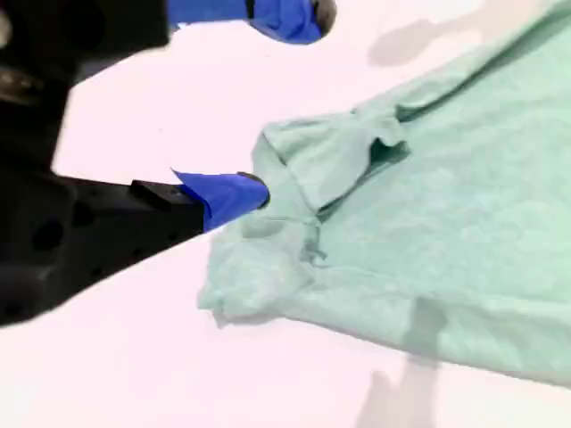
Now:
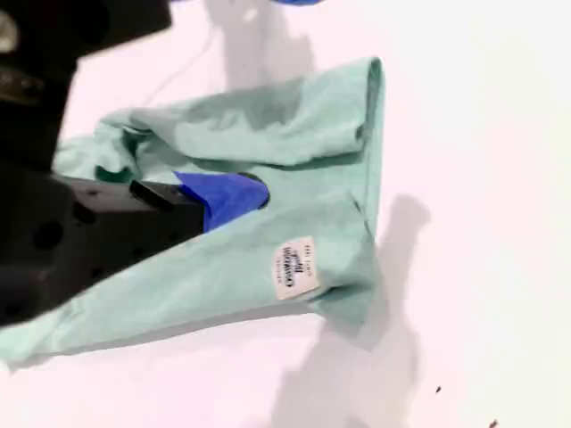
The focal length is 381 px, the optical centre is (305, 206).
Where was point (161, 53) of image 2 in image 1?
out of view
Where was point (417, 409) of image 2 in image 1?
out of view
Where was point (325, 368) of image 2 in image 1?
out of view
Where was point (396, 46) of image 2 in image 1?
out of view
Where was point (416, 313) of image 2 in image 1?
out of view
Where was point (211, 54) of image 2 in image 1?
out of view
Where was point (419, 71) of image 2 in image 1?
out of view
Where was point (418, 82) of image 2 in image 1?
out of view
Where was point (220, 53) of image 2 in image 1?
out of view
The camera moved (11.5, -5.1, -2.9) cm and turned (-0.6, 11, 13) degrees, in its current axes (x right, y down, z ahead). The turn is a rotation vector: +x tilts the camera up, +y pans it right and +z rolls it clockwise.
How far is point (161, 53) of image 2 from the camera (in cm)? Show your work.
Same point in image 1: out of view, so can't triangulate
Depth by eye ≈ 25.1 cm
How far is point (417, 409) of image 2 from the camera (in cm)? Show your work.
Same point in image 1: out of view, so can't triangulate
Depth by eye ≈ 13.3 cm
